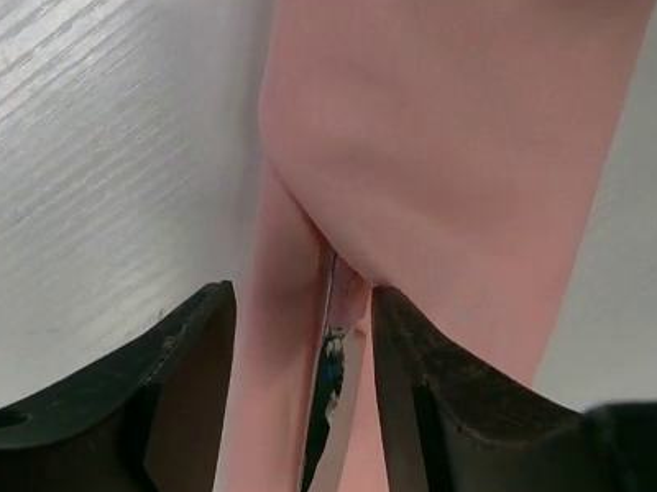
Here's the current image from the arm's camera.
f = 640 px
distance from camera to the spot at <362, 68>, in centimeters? about 14.5 centimeters
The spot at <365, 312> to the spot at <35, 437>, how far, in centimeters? about 11.7 centimeters
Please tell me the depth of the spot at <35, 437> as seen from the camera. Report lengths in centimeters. about 6.5 centimeters
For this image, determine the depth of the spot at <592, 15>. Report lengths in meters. about 0.149 meters
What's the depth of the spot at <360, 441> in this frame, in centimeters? about 19.3 centimeters
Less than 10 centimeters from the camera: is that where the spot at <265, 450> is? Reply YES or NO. NO
